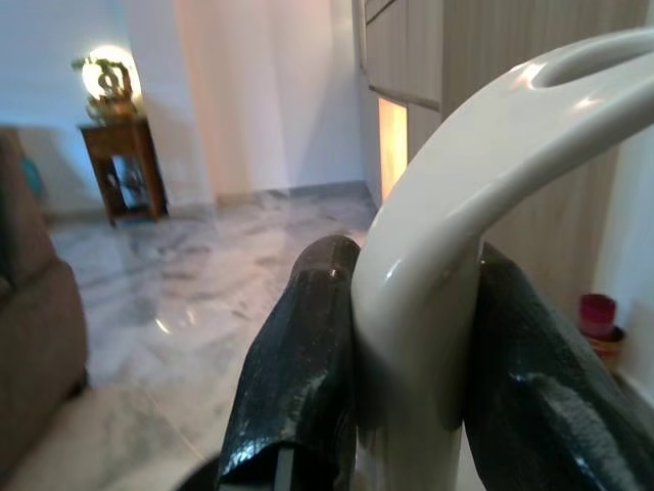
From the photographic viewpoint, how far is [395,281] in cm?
6.0

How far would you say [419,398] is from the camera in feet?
0.221

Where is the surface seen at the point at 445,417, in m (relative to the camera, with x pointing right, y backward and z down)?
(0.021, -0.071, 0.030)

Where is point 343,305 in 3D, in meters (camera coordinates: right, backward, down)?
(0.003, -0.067, 0.011)

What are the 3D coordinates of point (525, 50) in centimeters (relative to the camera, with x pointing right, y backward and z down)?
(44.5, -90.8, -41.7)

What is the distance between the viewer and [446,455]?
0.077 metres

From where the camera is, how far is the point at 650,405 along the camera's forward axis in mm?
973

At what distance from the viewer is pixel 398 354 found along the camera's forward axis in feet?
0.211

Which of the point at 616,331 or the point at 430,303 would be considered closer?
the point at 430,303

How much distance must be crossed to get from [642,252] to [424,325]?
115.4cm

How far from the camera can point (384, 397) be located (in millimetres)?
68

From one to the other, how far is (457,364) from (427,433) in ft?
0.048

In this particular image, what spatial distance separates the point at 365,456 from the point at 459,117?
6.3 centimetres

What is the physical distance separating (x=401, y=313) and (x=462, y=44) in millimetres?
999

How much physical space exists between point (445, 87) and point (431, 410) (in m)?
1.000

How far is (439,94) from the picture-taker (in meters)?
0.970

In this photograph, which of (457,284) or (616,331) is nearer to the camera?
(457,284)

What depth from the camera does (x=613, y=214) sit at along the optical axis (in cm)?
104.2

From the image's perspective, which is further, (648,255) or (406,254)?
(648,255)

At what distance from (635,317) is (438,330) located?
1209 mm

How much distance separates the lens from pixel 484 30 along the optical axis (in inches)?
35.25
